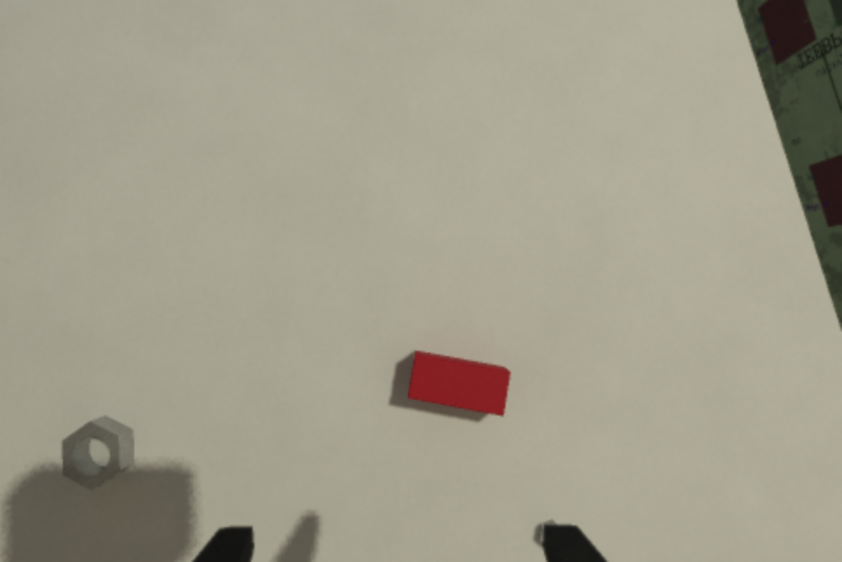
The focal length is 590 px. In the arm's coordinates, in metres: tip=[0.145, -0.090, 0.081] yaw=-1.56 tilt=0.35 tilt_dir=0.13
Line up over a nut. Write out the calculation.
Nut: pixel (82, 458)
Going straight down, the gripper lands at: (412, 394)
Gap right in the picture ≈ -0.149 m
Gap up in the picture ≈ -0.027 m
Picture right, in the arm's axes = (cos(yaw), sin(yaw)) = (cos(-1.56), sin(-1.56)) = (0.011, -1.000)
Picture up, in the arm's axes = (-sin(yaw), cos(yaw)) = (1.000, 0.011)
Move = gap right × picture right + gap up × picture up = -0.149 × (0.011, -1.000) + (-0.027) × (1.000, 0.011) = (-0.029, 0.149) m
Goal = tip + move = (0.145, -0.090) + (-0.029, 0.149) = (0.116, 0.059) m
Length of the move = √((-0.029)² + 0.149²) = 0.152 m
Already lined up (within 0.02 m)? 0.152 ≥ 0.02, so no
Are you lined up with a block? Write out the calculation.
Block: pixel (459, 383)
Going straight down, the gripper lands at: (412, 394)
Gap right in the picture ≈ 0.020 m
Gap up in the picture ≈ 0.008 m
Picture right, in the arm's axes = (cos(yaw), sin(yaw)) = (cos(-1.56), sin(-1.56)) = (0.011, -1.000)
Picture up, in the arm's axes = (-sin(yaw), cos(yaw)) = (1.000, 0.011)
Move = gap right × picture right + gap up × picture up = 0.020 × (0.011, -1.000) + 0.008 × (1.000, 0.011) = (0.008, -0.020) m
Goal = tip + move = (0.145, -0.090) + (0.008, -0.020) = (0.153, -0.110) m
Length of the move = √(0.008² + (-0.020)²) = 0.022 m
Lined up (within 0.02 m)? 0.022 ≥ 0.02, so no
